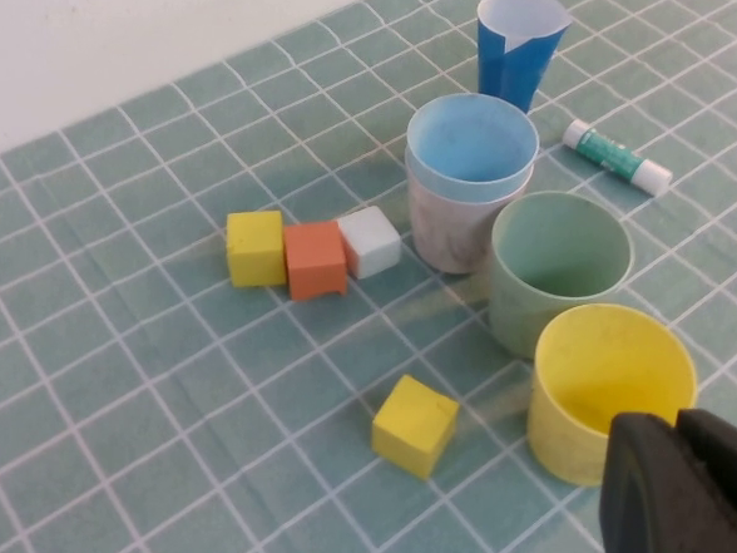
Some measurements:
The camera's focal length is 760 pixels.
What depth would a depth sensor at the camera report for the bench at (123, 405)? I need it in cm.
The bench at (123, 405) sits about 45.0 centimeters away.
How far does the sage green cup at (559, 271) sit from the pale pink cup at (454, 232)? I need it in cm.
Roughly 7.7 centimeters.
What's the z-distance of the pale pink cup at (454, 232) from the camera? I need it in cm.
It's 46.2 centimeters away.
How far does the camera sit from the light blue cup at (471, 142)? I need it in cm.
Looks like 48.4 centimeters.
